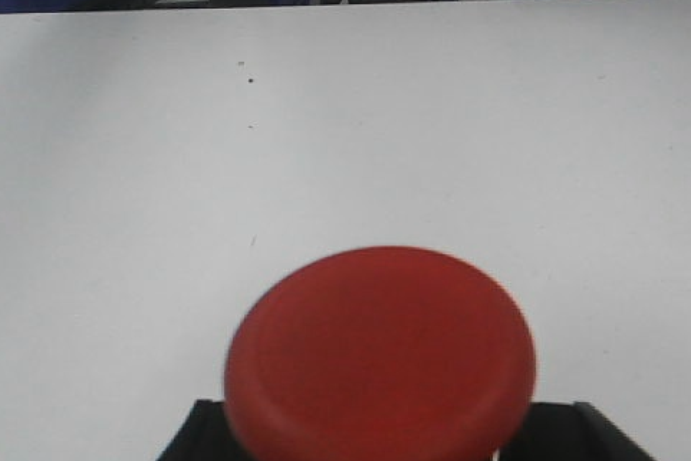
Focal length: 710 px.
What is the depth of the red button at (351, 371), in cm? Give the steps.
True size: about 3.8 cm
Endpoints: (226, 371), (533, 371)
Size in pixels = 533 - 226 = 307 px
Depth = focal length * true size / size in pixels = 710 * 3.8 / 307 = 8.8 cm
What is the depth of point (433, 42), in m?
0.28
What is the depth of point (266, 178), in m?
0.23
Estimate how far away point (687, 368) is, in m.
0.16
